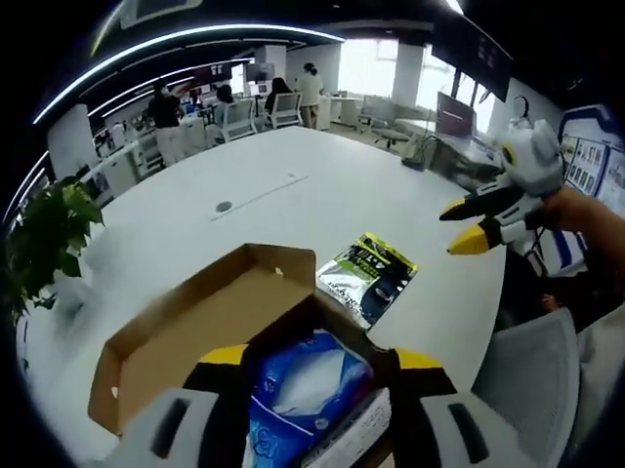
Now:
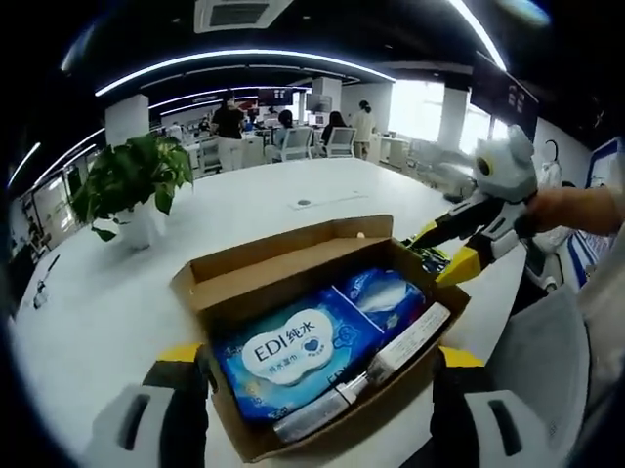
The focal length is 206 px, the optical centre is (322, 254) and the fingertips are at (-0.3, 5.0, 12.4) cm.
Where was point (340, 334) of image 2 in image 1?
[259, 439]
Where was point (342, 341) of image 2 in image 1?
[262, 449]
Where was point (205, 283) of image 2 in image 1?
[127, 363]
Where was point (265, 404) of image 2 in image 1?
out of view
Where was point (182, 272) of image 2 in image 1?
[102, 358]
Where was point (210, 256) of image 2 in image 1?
[122, 331]
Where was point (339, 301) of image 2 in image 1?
[252, 402]
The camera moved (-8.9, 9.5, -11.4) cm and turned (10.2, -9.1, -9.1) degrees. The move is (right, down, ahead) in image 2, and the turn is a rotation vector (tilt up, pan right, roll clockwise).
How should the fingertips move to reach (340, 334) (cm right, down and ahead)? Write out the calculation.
Match in image 1: (259, 439)
Lens distortion: too large to triangulate
Depth by eye ≈ 21.7 cm
Right of the camera ≈ 2.0 cm
Down from the camera ≈ 8.9 cm
Offset = (right, down, depth) − fingertips = (2.0, 8.9, 21.7) − (-0.3, 5.0, 12.4) = (2.3, 3.9, 9.3) cm
Would the fingertips close on that exact spot? no
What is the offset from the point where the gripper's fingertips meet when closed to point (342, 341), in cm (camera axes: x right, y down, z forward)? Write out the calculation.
Match in image 1: (262, 449)
Lens distortion: too large to triangulate
Depth by eye ≈ 21.0 cm
Right of the camera ≈ 2.2 cm
Down from the camera ≈ 9.5 cm
Offset = (right, down, depth) − fingertips = (2.2, 9.5, 21.0) − (-0.3, 5.0, 12.4) = (2.5, 4.5, 8.6) cm
Would the fingertips close on that exact spot? no
